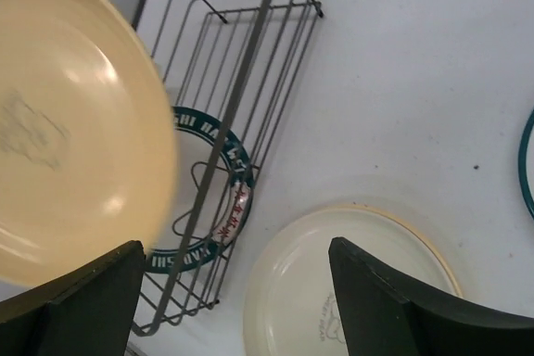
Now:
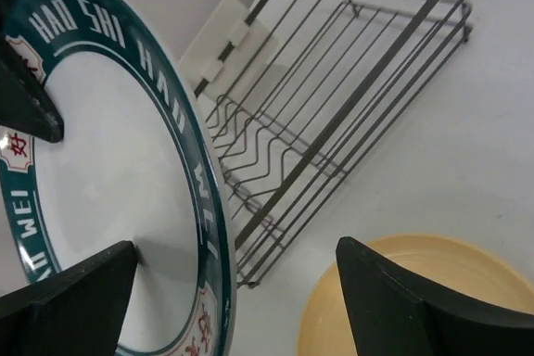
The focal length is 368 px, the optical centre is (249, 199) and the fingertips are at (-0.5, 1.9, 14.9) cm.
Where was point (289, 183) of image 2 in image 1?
[202, 197]
